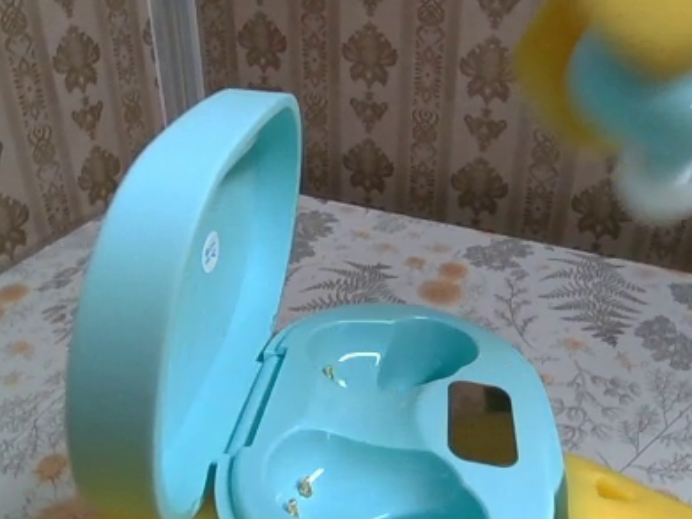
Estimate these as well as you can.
Question: Compared with the point at (508, 75), is the point at (268, 273) closer to the camera? Write 1 for yes and 0 for no.
Answer: 1

Question: So how far away from us is the point at (46, 30) in this picture? Roughly is fine.
Answer: approximately 28 inches

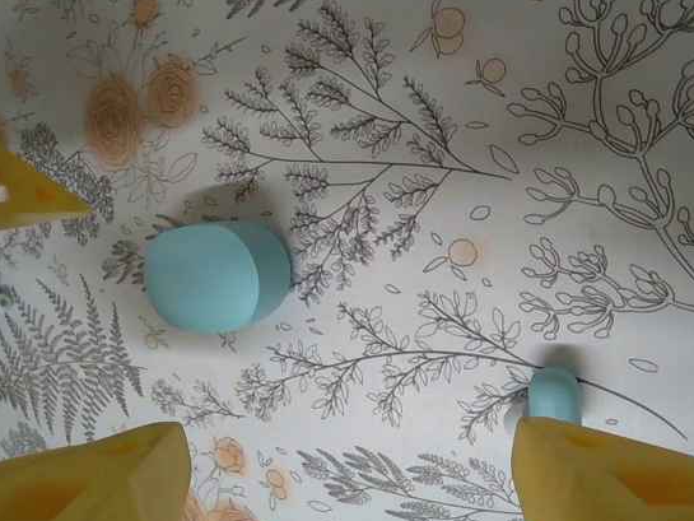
Question: Compared with the point at (101, 496), is the point at (47, 206) closer to the camera? Write 1 for yes and 0 for no.
Answer: 0

Question: So how far away from us is the point at (474, 325) in this picture? Roughly is fine.
Answer: approximately 6 inches

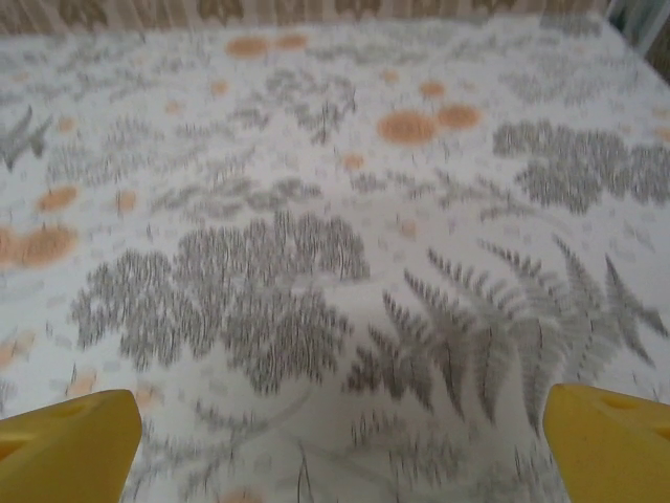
Question: Compared with the point at (512, 435), is the point at (89, 341) closer to the camera? Write 1 for yes and 0 for no.
Answer: 0

Question: So how far away from us is the point at (505, 452) in this picture? Roughly is fine.
Answer: approximately 6 inches

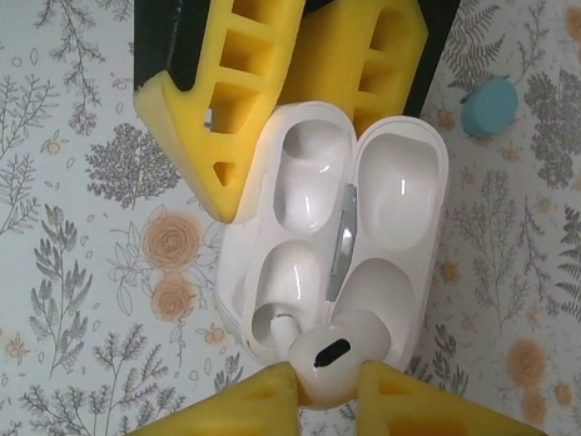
Question: Compared with the point at (44, 186), is the point at (441, 188) closer to the camera? Write 1 for yes and 0 for no.
Answer: 1

Question: So how far away from us is the point at (441, 256) in this picture? Roughly is fine.
Answer: approximately 17 inches

